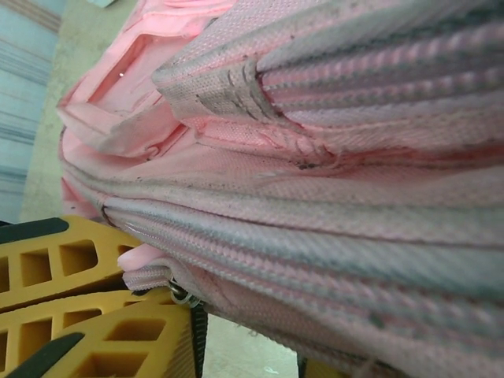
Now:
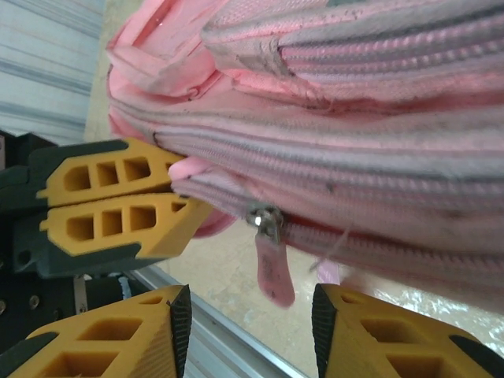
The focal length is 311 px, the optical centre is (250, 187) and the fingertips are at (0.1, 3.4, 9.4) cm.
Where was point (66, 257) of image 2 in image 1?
out of view
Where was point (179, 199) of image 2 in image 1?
[132, 297]
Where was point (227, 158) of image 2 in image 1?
[187, 251]
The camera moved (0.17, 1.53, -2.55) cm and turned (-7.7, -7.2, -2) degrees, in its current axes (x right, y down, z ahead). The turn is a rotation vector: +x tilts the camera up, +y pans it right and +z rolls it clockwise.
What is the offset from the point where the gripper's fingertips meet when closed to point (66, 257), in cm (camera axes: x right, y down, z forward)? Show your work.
Match in image 1: out of view, so can't triangulate
Estimated depth ≈ 11.9 cm
Right of the camera = (x - centre x) · depth / focal length = (66 - 250) · 11.9 / 311 = -7.0 cm
Down from the camera = (y - centre y) · depth / focal length = (257 - 187) · 11.9 / 311 = 2.7 cm
Offset = (right, down, depth) - fingertips = (-7.0, 2.7, 11.9) - (0.1, 3.4, 9.4) = (-7.1, -0.7, 2.5) cm
Between the fingers? no
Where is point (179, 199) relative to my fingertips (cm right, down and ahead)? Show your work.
Match in image 1: (132, 297)
Lens distortion: small
Without the rotation = (132, 297) rotated by (7.7, 7.2, 2) degrees = (175, 245)
Parallax in y = 245 - 199 = 46 px
Pixels from centre = 245 - 187 = 58 px
Depth = (focal length · move down - pixels from centre · move ahead) / parallax = (311 · 1.53 - 58 · (-2.55)) / 46 = (475.83 - (-147.9)) / 46 = 623.73 / 46 = 13.6 cm
Right of the camera = (x - centre x) · depth / focal length = (179 - 250) · 13.6 / 311 = -3.1 cm
Down from the camera = (y - centre y) · depth / focal length = (199 - 187) · 13.6 / 311 = 0.5 cm
Offset = (right, down, depth) - fingertips = (-3.1, 0.5, 13.6) - (0.1, 3.4, 9.4) = (-3.2, -2.9, 4.2) cm
Between the fingers? no
